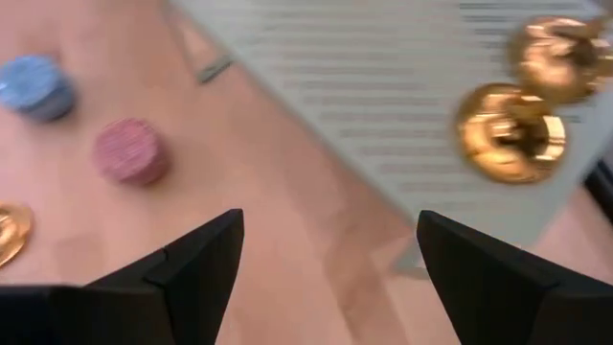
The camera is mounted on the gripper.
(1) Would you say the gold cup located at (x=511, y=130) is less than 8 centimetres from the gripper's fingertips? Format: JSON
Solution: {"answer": false}
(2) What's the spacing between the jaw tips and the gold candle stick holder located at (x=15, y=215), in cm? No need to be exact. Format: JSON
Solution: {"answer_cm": 35}
